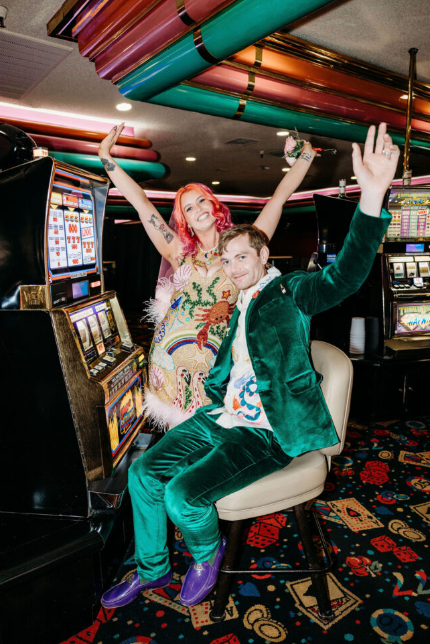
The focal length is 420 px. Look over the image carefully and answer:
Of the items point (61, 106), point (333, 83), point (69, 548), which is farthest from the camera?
point (61, 106)

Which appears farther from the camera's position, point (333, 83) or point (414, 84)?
point (414, 84)

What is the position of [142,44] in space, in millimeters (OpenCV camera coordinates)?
(-383, -1476, 2224)

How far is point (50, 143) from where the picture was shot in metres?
4.60

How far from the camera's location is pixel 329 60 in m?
3.43

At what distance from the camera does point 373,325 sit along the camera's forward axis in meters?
3.54

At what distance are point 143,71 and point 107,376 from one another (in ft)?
5.94

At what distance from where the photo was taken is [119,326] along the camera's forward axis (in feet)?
7.25

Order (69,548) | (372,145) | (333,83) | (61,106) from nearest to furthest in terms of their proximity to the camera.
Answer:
(372,145) < (69,548) < (333,83) < (61,106)

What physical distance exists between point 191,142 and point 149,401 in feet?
16.9

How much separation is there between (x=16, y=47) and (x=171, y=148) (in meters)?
3.63

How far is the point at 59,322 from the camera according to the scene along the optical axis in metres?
1.60

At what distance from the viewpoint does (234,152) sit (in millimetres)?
6843

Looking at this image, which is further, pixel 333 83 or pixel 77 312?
pixel 333 83

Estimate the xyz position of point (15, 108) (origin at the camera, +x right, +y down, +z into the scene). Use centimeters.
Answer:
(-237, -254, 495)

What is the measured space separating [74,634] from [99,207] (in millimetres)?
1848

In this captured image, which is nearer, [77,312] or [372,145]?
[372,145]

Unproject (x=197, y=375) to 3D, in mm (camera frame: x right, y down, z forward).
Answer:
(-84, 256, 1974)

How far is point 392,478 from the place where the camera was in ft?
8.82

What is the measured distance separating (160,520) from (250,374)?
671mm

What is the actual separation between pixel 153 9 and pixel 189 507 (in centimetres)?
228

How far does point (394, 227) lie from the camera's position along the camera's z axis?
3599mm

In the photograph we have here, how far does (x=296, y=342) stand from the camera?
5.08ft
